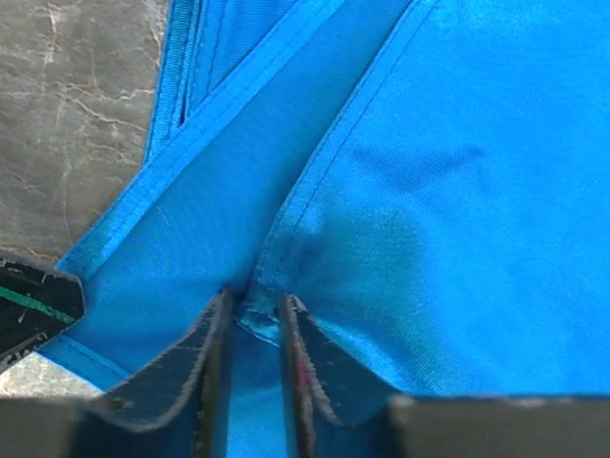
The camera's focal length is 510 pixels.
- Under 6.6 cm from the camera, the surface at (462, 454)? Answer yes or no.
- yes
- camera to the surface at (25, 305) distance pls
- 11.8 cm
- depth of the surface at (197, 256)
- 14.4 cm
